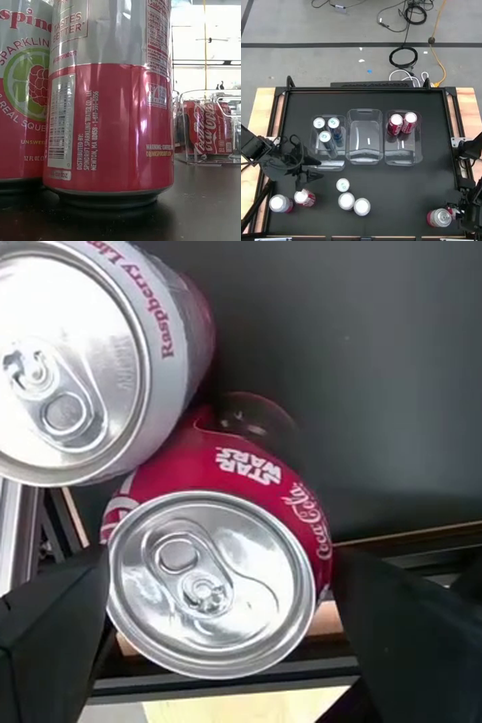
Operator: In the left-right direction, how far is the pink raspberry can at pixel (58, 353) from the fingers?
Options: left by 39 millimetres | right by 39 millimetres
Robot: left by 39 millimetres
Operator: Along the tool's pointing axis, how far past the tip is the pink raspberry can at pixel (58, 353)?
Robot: 9 millimetres
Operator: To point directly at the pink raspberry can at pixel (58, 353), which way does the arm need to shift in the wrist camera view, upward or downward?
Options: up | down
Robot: up
